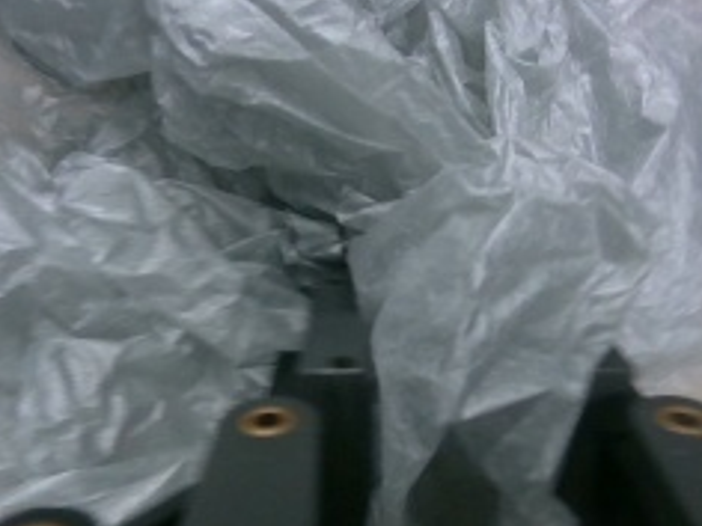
Question: What's the camera depth reading for the unlabelled bag at (200, 215) in cm? A rough figure will do. Reply in plain English.
Answer: Its depth is about 13 cm.

Question: Looking at this photo, what's the depth of the surface at (652, 441) in cm? A rough figure will do. Reply in plain English.
Answer: The depth is 7 cm.

Question: Depth order question: does the surface at (429, 405) come after the surface at (295, 257) going away from the camera?
Answer: Nope

